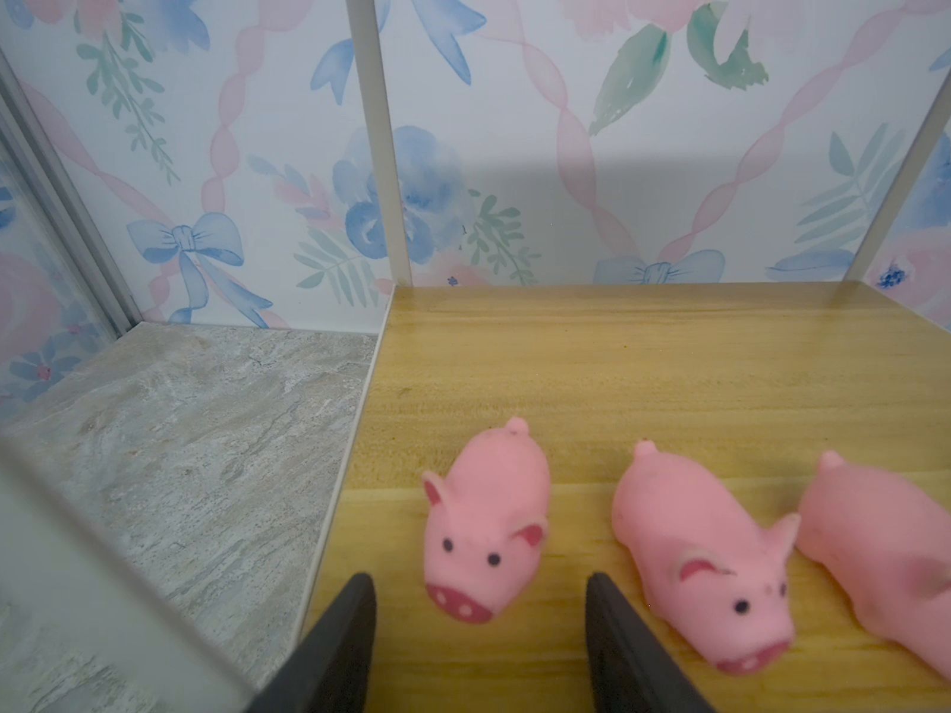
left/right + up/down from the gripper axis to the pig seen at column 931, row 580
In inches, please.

3.9 inches to the right, then 0.4 inches up

